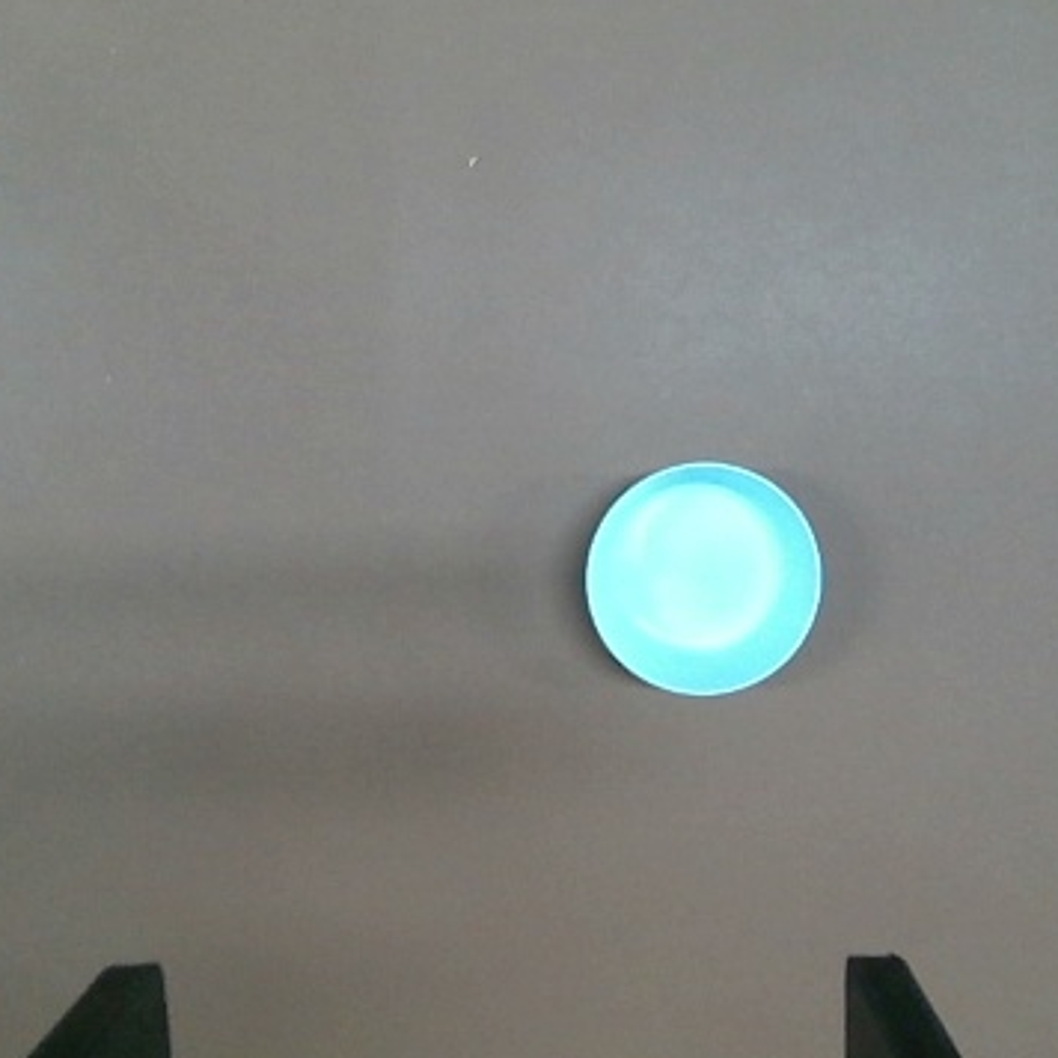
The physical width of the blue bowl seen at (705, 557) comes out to 12.3 centimeters.
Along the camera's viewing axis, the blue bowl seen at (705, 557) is 62.1 centimeters out.
